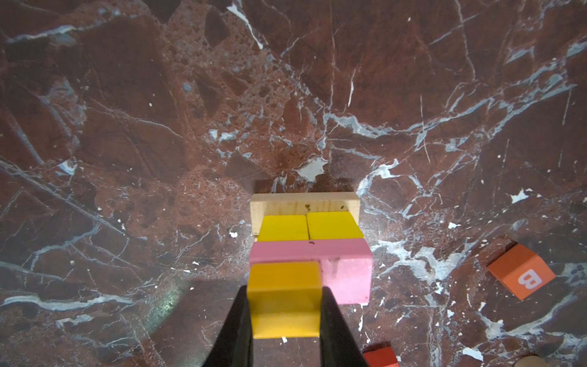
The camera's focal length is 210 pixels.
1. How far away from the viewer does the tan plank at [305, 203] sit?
About 5.5 inches.
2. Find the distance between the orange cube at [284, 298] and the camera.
About 3.3 inches.
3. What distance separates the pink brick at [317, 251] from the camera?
About 4.0 inches.
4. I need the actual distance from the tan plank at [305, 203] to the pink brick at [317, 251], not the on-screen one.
About 1.6 inches.
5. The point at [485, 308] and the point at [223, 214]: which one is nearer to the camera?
The point at [223, 214].
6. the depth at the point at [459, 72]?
About 5.1 inches.
